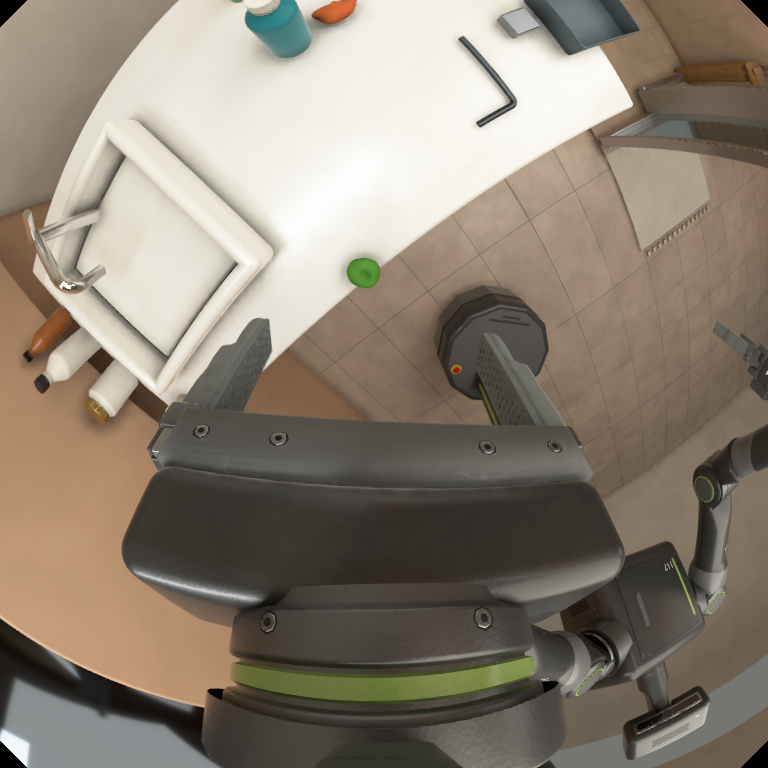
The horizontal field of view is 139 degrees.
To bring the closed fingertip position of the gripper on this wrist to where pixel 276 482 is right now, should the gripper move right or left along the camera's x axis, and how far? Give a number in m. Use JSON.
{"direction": "left", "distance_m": 0.018}

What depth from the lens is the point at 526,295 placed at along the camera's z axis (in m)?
1.429

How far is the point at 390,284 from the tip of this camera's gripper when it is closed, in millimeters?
1308

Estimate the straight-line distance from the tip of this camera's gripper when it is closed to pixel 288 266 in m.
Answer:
0.404

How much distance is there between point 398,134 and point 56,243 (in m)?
0.647

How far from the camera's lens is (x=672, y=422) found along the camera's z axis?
209.6 centimetres

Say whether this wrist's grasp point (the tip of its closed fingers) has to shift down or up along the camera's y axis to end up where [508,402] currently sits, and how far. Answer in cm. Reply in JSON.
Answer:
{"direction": "down", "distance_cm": 3.0}

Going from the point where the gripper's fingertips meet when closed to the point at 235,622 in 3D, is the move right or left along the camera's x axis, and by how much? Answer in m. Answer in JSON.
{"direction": "left", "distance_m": 0.023}

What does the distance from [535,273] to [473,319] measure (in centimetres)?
48.7

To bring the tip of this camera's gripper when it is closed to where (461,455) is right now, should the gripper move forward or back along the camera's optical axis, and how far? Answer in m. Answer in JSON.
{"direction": "back", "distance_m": 0.091}

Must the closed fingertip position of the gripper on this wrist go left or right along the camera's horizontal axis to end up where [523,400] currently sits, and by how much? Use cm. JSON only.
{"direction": "right", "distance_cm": 5.8}

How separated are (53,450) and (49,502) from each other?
4.58 inches

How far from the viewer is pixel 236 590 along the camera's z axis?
0.136ft

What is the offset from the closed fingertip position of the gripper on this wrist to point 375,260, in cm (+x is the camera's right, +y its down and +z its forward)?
(-1.0, -18.1, 33.1)

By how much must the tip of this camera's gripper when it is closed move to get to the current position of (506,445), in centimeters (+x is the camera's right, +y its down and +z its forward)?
(3.5, 3.8, -8.7)

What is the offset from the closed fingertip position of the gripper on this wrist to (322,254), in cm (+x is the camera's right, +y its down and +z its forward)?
(-9.7, -19.0, 32.0)

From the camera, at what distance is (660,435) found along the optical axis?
7.181ft

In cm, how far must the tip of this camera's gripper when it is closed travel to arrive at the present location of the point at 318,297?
40.3

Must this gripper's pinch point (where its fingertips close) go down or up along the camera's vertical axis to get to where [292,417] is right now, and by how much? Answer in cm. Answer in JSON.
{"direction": "down", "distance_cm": 3.1}

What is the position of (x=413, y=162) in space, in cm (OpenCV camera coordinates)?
(4.5, -33.6, 39.7)
